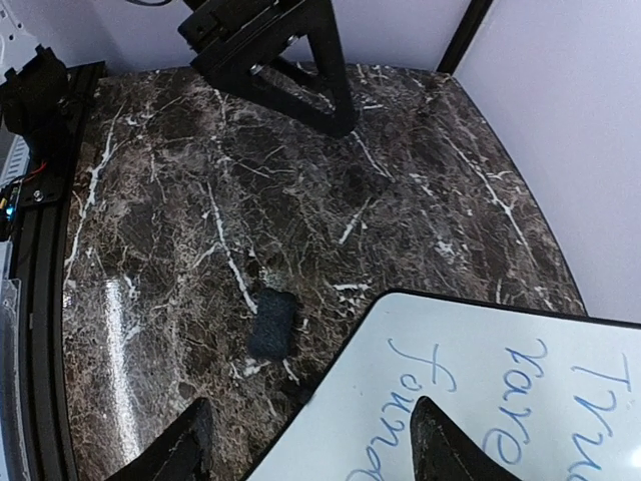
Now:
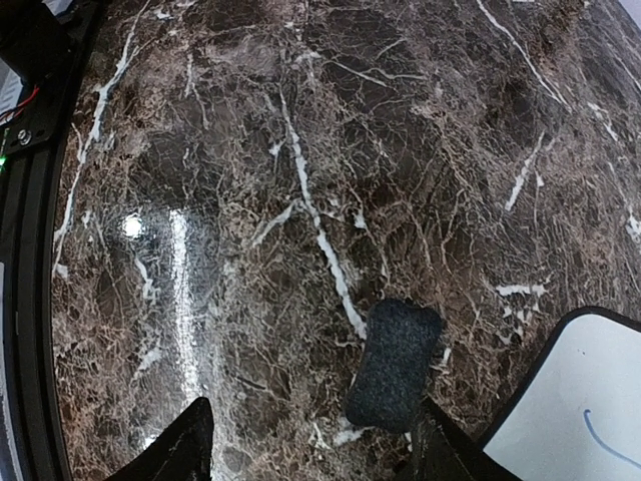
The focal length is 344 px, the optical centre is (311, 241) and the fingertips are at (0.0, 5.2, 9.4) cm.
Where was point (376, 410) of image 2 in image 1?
[264, 345]
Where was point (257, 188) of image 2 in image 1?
[195, 236]
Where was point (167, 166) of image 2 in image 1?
[142, 223]
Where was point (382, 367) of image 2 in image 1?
[265, 322]
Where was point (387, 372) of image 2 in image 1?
[268, 324]
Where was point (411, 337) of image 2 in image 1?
[280, 306]
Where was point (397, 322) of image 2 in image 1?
[271, 299]
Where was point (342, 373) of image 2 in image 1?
[245, 333]
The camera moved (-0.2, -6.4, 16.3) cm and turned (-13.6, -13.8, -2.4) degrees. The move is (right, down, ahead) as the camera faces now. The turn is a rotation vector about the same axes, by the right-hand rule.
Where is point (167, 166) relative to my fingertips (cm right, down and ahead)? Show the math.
Match in image 1: (142, 223)
Lens distortion: too large to triangulate
Estimated depth: about 21.4 cm
Right of the camera: about -9.6 cm
Down from the camera: about -5.0 cm
From the fingertips = (right, down, depth) - fingertips = (-9.6, -5.0, 21.4) - (0.0, 5.2, 9.4) = (-9.6, -10.2, 12.0) cm
If I closed now, would that point be between the fingertips? no
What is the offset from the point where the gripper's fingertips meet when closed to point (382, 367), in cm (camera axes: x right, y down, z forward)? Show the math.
Match in image 1: (265, 322)
Lens distortion: small
Without the rotation = (265, 322) rotated by (13.6, 13.8, 2.4) degrees = (347, 238)
Shift in y = 238 - 367 = -129 px
Pixels from centre = 238 - 241 = -3 px
Depth = (focal length * move down - pixels from centre * move ahead) / shift = (344 * (-6.4) - (-3) * 16.3) / (-129) = (-2201.6 - (-48.9)) / (-129) = -2152.7 / (-129) = 16.7 cm
Right of the camera: about 3.7 cm
Down from the camera: about 6.5 cm
From the fingertips = (right, down, depth) - fingertips = (3.7, 6.5, 16.7) - (0.0, 5.2, 9.4) = (3.7, 1.3, 7.3) cm
If I closed now, would that point be between the fingertips? no
